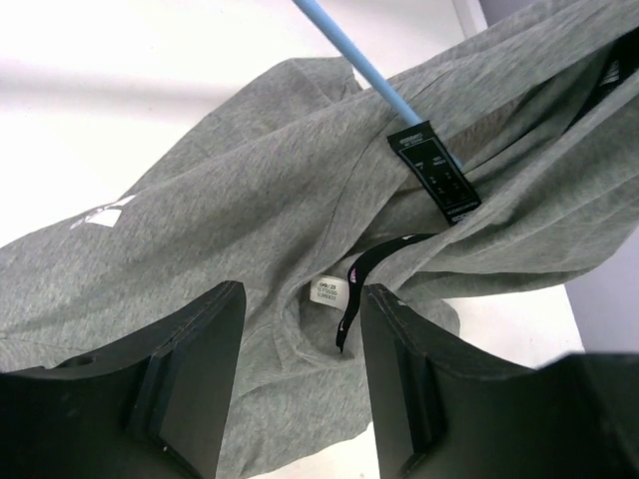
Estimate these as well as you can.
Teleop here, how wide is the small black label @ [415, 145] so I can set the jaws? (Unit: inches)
0.6 in
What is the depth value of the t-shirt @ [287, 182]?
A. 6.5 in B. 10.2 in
A
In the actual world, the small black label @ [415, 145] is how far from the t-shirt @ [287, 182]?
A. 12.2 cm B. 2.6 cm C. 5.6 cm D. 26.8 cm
C
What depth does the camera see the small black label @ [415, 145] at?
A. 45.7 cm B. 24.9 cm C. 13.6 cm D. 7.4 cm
C
